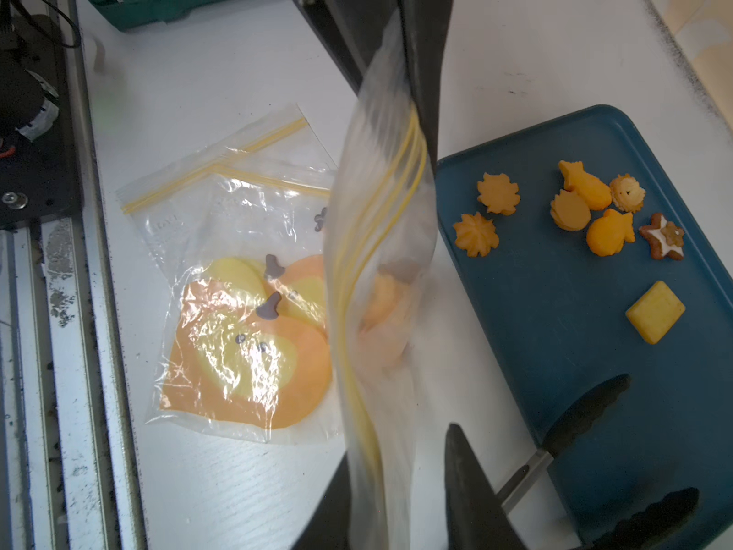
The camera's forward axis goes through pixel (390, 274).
1. Determine the 3D coordinates of the yellow square in the camera frame, defined as x right, y up, z backward, and express them in cm.
(24.4, -4.0, -29.9)
